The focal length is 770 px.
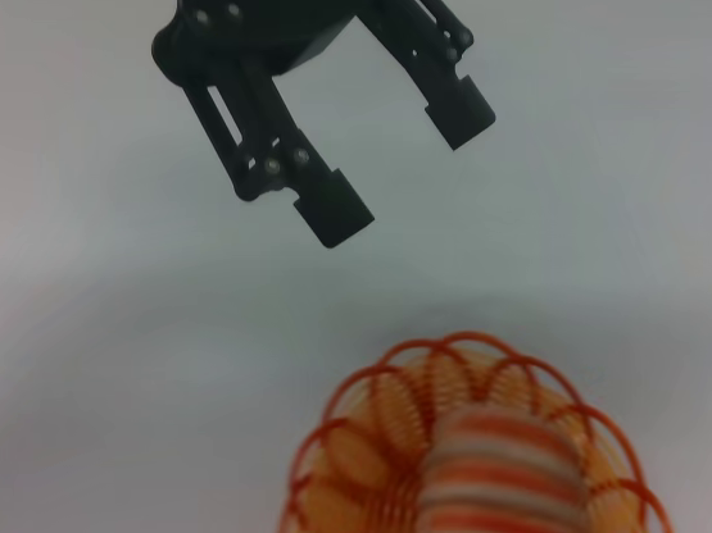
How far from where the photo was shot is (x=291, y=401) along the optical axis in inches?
13.14

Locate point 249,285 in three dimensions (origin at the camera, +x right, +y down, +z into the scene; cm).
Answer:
(-5.0, 0.9, 36.4)

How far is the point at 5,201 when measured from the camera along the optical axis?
15.10 inches

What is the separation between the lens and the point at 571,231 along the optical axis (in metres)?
0.388

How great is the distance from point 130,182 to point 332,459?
0.183m

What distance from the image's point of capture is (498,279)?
0.371 m

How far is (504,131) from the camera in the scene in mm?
423

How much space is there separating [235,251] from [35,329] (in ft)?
0.308

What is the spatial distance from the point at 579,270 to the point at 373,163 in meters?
0.118

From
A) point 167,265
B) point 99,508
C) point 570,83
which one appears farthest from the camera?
point 570,83

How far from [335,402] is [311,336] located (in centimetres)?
4.1

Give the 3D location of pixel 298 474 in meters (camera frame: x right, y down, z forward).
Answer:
(-0.023, 0.084, 0.315)

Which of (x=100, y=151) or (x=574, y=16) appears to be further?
(x=574, y=16)

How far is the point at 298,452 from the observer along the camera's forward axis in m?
0.316

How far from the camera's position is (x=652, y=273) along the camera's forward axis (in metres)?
0.376

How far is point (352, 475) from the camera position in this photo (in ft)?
0.971

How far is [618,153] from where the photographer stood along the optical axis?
41.7cm

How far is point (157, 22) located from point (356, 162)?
0.152 meters

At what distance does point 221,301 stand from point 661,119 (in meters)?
0.262

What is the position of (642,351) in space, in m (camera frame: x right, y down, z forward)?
(0.130, 0.039, 0.354)

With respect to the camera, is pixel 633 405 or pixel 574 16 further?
pixel 574 16

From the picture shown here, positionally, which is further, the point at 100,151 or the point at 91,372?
the point at 100,151

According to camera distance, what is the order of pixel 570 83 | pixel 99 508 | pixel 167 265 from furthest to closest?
pixel 570 83
pixel 167 265
pixel 99 508
